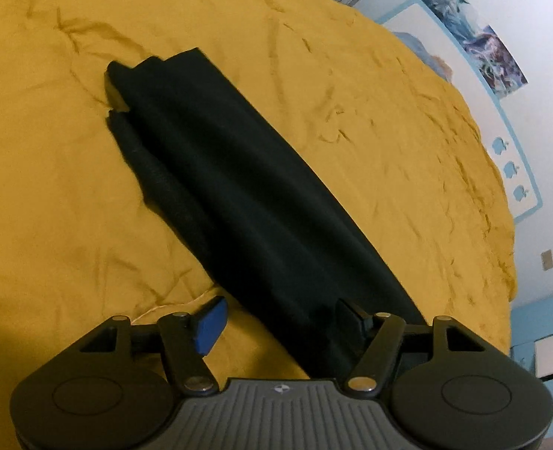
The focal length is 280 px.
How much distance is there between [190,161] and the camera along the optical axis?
14.2cm

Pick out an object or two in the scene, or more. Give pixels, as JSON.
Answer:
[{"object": "yellow bedspread", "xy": [391, 137]}]

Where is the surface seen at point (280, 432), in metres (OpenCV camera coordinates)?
(0.001, 0.044, 0.046)

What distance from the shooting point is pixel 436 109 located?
3.236 feet

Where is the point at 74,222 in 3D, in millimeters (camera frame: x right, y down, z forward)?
(-111, -3, 121)

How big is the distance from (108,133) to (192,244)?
0.314 ft

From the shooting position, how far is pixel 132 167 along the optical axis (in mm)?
149

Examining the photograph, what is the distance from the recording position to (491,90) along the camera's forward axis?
119.1 cm

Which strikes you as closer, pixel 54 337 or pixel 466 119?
pixel 54 337

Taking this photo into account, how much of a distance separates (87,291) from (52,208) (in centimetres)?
5.1

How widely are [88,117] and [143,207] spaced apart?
0.253ft

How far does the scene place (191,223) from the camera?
14.2 cm

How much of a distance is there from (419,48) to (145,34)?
4.548ft

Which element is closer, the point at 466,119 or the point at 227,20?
the point at 227,20

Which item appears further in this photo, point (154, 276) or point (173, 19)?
point (173, 19)

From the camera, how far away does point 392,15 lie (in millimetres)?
1294

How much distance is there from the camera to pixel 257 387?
60 mm

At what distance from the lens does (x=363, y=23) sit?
2.356ft
